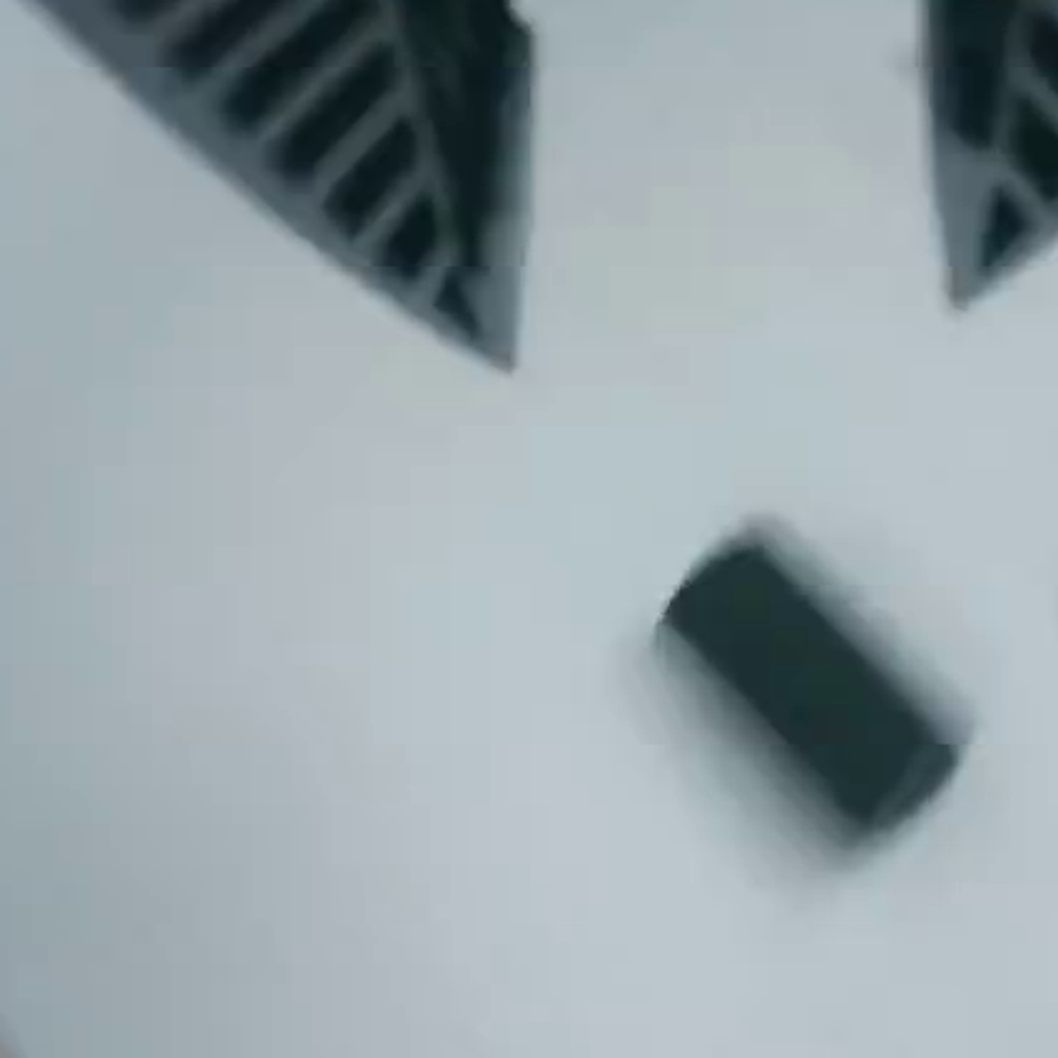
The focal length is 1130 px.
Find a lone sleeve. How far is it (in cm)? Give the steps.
Location: (812, 688)
Edge pixels: (764, 728), (862, 639)
Size in the image = √((862 - 764)² + (728 - 639)²) = 132 px
Real size ≈ 2.9 cm
Depth = focal length · real size / size in the image = 1130 · 2.9 / 132 = 24.8 cm
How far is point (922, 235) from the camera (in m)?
0.265
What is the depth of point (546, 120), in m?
0.254
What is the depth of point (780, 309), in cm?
26.5
